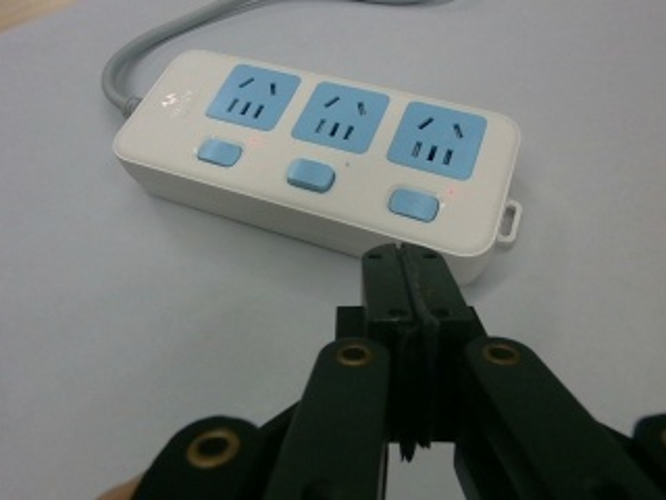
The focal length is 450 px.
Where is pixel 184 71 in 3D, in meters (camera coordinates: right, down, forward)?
(-0.069, -0.084, 0.216)

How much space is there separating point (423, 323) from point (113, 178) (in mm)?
200

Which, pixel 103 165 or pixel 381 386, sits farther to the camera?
pixel 103 165

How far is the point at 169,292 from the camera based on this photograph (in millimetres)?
197

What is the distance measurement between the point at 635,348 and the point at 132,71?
28.7 cm

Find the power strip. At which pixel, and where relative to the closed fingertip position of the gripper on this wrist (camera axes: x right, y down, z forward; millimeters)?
[323, 146], offset (-21, -50, 73)

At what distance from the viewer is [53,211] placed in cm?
22.4

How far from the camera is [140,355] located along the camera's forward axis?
18.6 cm

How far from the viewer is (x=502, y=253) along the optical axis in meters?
0.189

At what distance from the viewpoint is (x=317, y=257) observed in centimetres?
19.7

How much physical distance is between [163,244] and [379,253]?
4.98 inches

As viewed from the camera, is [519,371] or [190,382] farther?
[190,382]

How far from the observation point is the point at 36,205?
227 millimetres

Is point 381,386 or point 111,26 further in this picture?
point 111,26

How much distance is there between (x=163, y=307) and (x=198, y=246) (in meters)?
0.030

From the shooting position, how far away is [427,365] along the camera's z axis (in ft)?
0.258

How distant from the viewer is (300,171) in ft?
0.585

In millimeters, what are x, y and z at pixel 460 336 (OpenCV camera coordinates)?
(23, 15, 78)
